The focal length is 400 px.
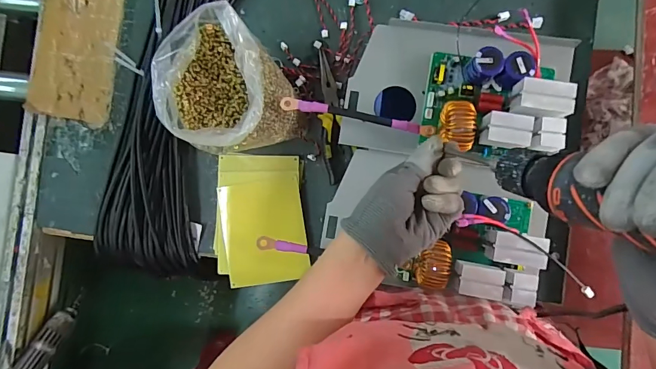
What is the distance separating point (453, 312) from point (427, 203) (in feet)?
0.437

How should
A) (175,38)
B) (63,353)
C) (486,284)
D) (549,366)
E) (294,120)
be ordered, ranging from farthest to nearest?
(63,353)
(294,120)
(175,38)
(486,284)
(549,366)

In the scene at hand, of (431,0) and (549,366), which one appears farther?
(431,0)

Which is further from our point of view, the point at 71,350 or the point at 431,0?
the point at 71,350

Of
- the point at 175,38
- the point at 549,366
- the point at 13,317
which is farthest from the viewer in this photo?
the point at 13,317

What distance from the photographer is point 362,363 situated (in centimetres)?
27.3

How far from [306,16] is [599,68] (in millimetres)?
732

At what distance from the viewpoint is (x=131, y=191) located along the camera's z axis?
597 mm

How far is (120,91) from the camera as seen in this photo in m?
0.640

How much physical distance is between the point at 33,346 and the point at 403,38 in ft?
2.404

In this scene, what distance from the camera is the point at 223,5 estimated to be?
0.484m

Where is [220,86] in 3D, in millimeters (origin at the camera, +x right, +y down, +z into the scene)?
(-145, -133, 541)

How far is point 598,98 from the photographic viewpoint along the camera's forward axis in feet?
2.973

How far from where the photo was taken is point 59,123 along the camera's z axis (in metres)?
0.639

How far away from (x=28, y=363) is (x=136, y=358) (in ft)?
2.992

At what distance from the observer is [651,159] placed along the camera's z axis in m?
0.168

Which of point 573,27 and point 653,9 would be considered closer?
point 653,9

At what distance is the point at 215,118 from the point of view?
526 millimetres

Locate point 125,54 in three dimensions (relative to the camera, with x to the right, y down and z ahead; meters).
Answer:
(-0.324, -0.209, 0.642)

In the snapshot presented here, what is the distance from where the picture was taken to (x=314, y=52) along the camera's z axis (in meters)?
0.609

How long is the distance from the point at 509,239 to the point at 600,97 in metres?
0.697

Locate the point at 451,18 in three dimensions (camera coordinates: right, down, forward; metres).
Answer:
(0.187, -0.252, 0.600)

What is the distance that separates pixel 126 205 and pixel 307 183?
0.272 m
